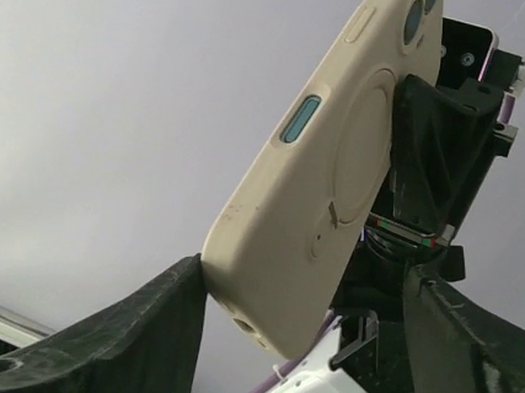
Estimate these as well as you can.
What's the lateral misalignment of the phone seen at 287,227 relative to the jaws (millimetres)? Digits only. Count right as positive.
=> -4
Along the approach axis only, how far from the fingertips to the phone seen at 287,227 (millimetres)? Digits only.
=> 9
